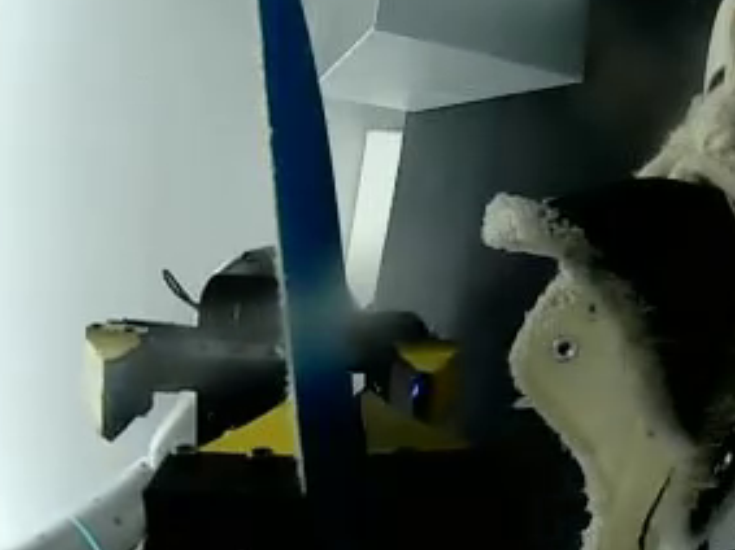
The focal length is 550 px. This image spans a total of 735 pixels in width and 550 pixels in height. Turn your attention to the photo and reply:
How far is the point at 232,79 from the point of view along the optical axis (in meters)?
1.39

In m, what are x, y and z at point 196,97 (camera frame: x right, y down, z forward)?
(-0.469, -0.479, 1.385)

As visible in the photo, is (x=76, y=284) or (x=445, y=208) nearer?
(x=445, y=208)

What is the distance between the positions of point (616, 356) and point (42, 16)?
5.392 feet

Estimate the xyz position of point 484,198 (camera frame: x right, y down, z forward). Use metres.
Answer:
(0.099, -0.063, 0.453)

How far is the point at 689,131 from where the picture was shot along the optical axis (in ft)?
0.44

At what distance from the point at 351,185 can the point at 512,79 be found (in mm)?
1253

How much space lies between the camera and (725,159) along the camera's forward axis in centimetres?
11.9

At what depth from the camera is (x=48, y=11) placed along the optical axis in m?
1.22

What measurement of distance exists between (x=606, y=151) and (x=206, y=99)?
1.31 meters

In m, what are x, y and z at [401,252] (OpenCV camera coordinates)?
(0.041, -0.027, 0.672)

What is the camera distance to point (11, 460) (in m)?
1.57

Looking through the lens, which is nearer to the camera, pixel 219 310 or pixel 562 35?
pixel 219 310

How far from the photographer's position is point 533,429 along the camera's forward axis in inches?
13.41

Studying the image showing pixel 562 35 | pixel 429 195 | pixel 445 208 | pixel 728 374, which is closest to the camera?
pixel 728 374

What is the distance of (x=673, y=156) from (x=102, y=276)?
1.61 m

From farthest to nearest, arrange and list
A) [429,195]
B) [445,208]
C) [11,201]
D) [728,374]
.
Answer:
[11,201] → [429,195] → [445,208] → [728,374]

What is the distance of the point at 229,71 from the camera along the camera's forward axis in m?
1.38

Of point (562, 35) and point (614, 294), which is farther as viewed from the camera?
point (562, 35)

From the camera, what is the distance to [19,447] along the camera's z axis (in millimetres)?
1572

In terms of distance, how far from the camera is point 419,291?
58.7 cm

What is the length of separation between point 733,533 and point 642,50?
0.24 meters

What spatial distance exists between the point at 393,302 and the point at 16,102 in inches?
51.12
